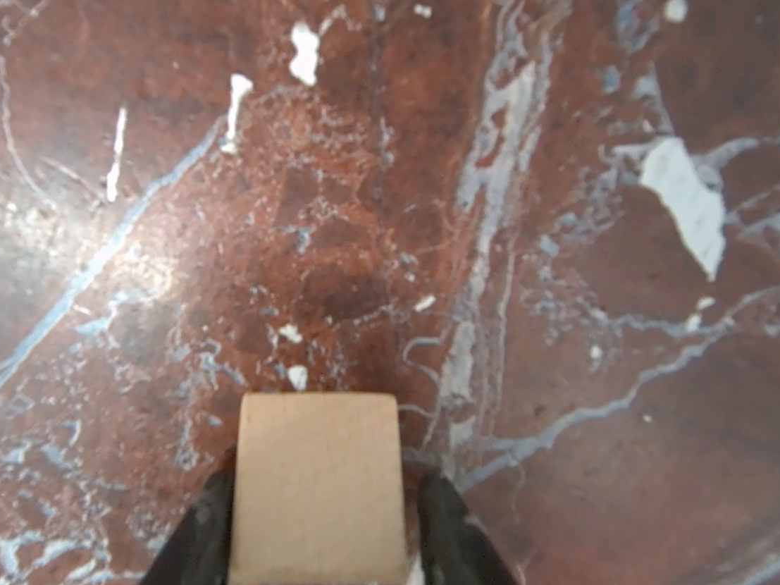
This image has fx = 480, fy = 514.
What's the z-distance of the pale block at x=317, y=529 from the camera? I'd say 0.081 m.
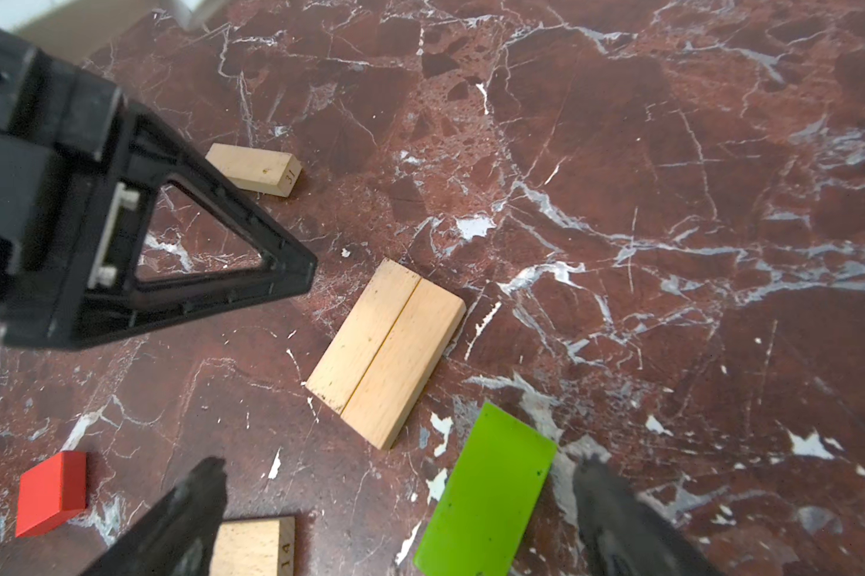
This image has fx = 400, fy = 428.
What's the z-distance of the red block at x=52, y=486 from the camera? I'd say 0.215 m.
